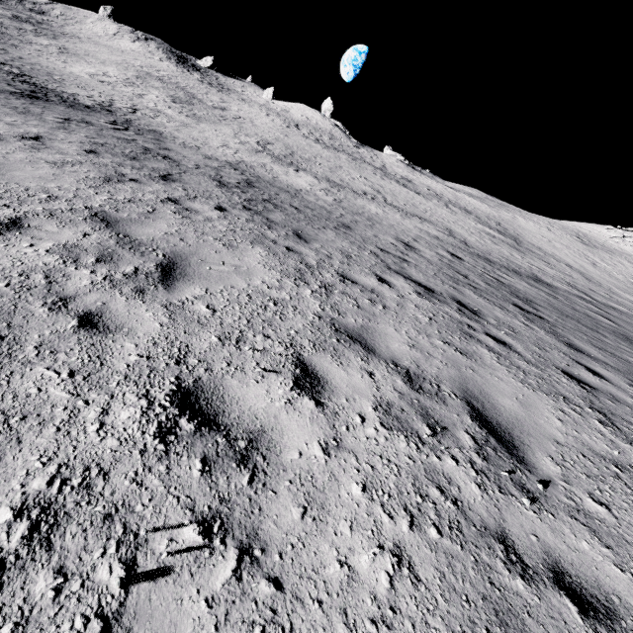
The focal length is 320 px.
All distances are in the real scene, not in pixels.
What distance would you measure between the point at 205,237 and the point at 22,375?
3.68 m

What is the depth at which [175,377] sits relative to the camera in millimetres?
2574

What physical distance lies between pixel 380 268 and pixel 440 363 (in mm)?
3761

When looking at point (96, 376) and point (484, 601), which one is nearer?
point (484, 601)

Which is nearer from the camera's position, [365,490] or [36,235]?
[365,490]

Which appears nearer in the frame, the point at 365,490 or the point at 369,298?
the point at 365,490

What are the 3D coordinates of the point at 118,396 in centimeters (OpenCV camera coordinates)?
(-142, 57, 227)

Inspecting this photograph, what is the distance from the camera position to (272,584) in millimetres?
1586

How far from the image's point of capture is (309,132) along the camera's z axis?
45844 millimetres

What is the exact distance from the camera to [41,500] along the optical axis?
162 cm

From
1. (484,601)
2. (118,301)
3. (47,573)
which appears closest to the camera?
(47,573)

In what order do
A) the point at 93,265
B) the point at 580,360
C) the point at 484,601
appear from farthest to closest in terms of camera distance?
the point at 580,360
the point at 93,265
the point at 484,601

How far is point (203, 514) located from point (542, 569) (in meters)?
2.19

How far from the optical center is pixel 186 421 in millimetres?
2246

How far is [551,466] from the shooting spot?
2.98 m

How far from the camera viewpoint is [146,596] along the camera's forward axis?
1.42 meters

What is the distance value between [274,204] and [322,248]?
3920 mm

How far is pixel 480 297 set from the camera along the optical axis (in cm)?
825

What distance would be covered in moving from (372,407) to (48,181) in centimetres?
660

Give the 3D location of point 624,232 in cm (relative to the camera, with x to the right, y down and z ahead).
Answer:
(4739, -1286, 4869)

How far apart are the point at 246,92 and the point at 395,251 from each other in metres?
70.7

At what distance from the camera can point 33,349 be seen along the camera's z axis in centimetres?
240

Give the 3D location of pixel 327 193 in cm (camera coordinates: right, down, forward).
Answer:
(66, -711, 1827)
